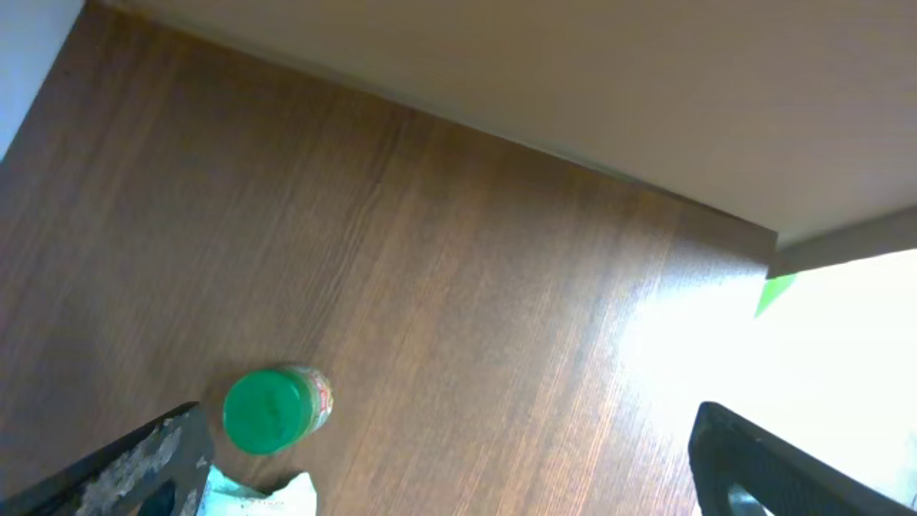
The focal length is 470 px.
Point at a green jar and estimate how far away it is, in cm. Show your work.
Location: (278, 402)
Opposite edges: (272, 368), (283, 449)
Span in the image = sqrt((283 - 272)^2 + (449 - 368)^2) = 82 px
Real span: about 6.4 cm
Depth = focal length * real span / span in the image = 470 * 6.4 / 82 = 36.7 cm
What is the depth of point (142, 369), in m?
0.468
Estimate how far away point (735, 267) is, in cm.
45.1
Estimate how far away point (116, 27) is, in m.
0.534
